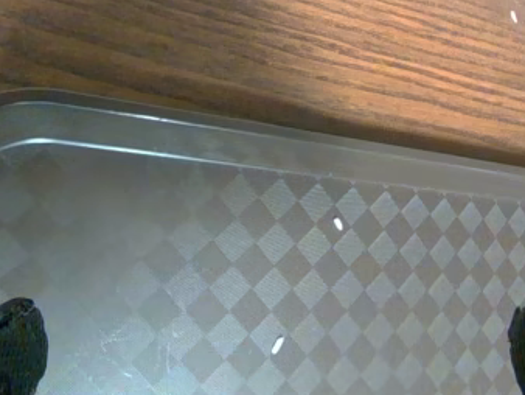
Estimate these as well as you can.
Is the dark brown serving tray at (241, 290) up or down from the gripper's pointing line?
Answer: Shift down.
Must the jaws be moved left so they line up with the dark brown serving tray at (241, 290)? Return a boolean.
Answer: True
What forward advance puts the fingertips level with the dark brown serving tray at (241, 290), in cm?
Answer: 8.2 cm in the pointing direction.
